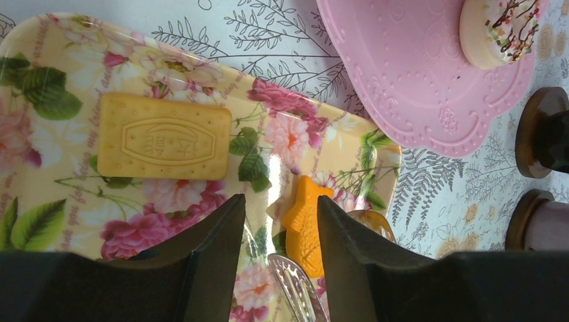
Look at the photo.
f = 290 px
Query: If the yellow biscuit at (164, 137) tows the orange fish-shaped cake behind it, which way is the pair heading in the image, left or right?
Result: left
Query: Using clock directions with 12 straight ahead, is the yellow biscuit nearer 9 o'clock or 3 o'clock for someone behind the camera facing the same way?
Result: 9 o'clock
